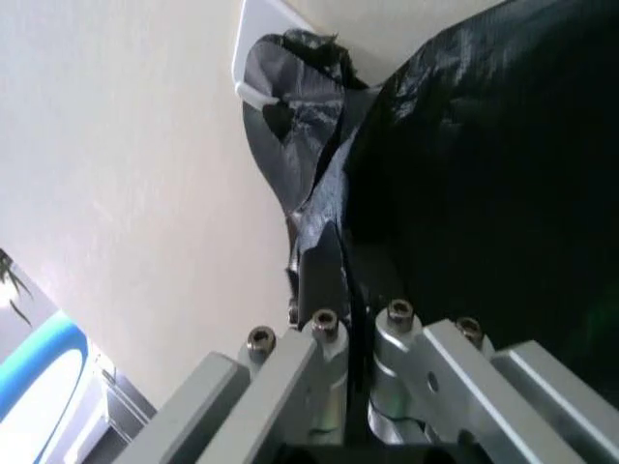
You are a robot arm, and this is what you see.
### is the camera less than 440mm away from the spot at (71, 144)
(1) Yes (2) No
1

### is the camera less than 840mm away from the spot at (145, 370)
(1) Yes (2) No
1

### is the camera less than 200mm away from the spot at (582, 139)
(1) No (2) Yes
2

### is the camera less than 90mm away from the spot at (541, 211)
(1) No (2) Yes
1

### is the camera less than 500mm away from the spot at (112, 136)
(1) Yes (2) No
1

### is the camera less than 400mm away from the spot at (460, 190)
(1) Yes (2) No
1

